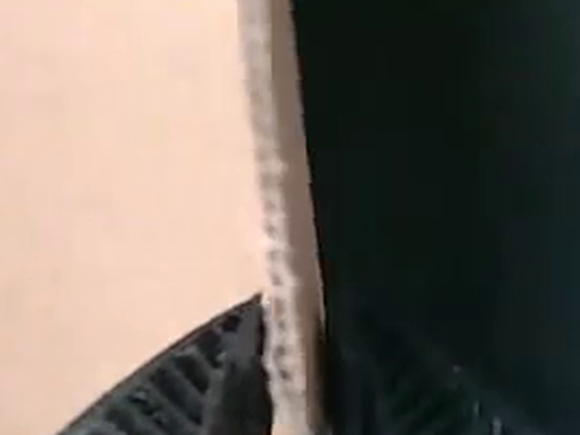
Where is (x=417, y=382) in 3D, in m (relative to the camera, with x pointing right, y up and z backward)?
(0.015, -0.019, -0.114)

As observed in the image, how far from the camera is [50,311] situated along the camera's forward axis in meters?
0.150

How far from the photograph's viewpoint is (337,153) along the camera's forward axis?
137mm

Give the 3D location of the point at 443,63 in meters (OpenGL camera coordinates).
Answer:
(0.021, 0.021, -0.133)

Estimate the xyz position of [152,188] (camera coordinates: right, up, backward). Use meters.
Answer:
(-0.020, 0.004, -0.142)

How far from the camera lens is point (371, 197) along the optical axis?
0.137 metres

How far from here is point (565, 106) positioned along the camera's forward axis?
5.19 inches

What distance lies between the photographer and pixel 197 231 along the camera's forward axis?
0.143m

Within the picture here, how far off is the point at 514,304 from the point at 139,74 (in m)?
0.062

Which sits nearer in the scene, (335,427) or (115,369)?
(335,427)

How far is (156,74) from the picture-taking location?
0.137 m

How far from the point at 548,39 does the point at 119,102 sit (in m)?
0.060

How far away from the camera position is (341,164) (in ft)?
0.450

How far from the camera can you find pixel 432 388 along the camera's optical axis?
0.112m

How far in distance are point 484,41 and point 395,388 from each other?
0.164 feet

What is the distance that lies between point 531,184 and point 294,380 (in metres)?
0.044

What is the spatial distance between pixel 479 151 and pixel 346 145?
1.9 centimetres

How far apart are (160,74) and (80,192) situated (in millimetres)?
22

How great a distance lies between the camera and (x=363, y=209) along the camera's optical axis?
5.43 inches
